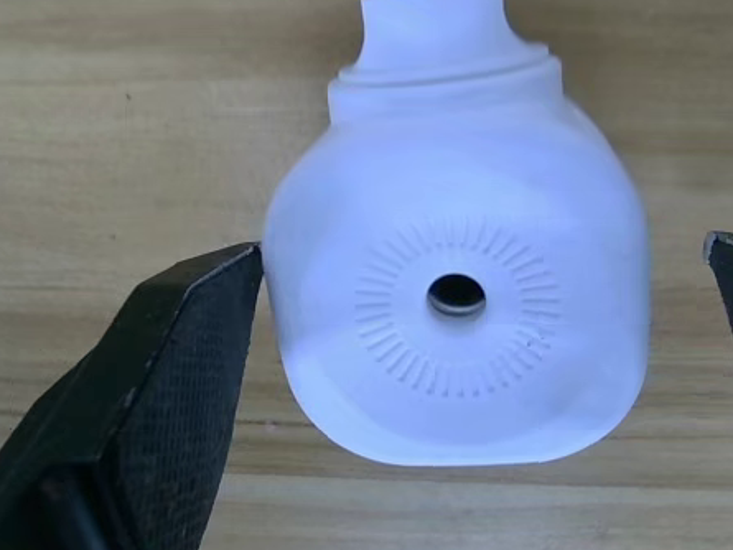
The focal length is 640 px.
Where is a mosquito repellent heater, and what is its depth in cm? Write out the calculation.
Position in the image: (457, 295)
Opposite edges: (295, 167), (621, 167)
Apparent size = 621 - 295 = 326 px
Physical size ≈ 4.7 cm
Depth = focal length * physical size / apparent size = 640 * 4.7 / 326 = 9.2 cm
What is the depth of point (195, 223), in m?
0.133
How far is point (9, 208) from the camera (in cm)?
13.5
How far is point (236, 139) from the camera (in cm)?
12.6
